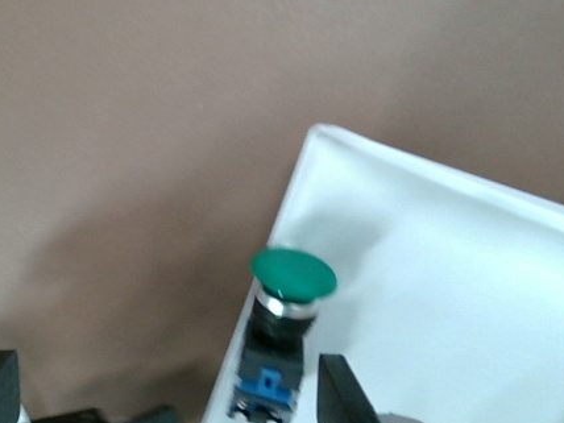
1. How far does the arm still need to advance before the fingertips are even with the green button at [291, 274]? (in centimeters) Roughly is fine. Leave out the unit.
6
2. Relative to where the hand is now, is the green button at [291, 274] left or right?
right
